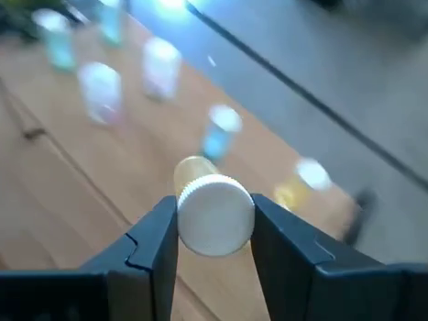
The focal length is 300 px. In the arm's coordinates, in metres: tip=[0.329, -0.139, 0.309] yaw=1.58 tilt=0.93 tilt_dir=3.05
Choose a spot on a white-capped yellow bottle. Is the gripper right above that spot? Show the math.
White-capped yellow bottle: pixel (211, 209)
Going straight down, the gripper lands at: (216, 206)
Offset right in the image ≈ -0.004 m
Offset up in the image ≈ -0.007 m
Image right, in the arm's axes = (cos(yaw), sin(yaw)) = (cos(1.58), sin(1.58)) = (-0.009, 1.000)
Image up, in the arm's axes = (-sin(yaw), cos(yaw)) = (-1.000, -0.009)
Move = offset right × image right + offset up × image up = -0.004 × (-0.009, 1.000) + (-0.007) × (-1.000, -0.009) = (0.007, -0.004) m
Goal = tip + move = (0.329, -0.139) + (0.007, -0.004) = (0.336, -0.143) m
Length of the move = √(0.007² + (-0.004)²) = 0.008 m
Lined up (within 0.02 m)? 0.008 < 0.02, so yes
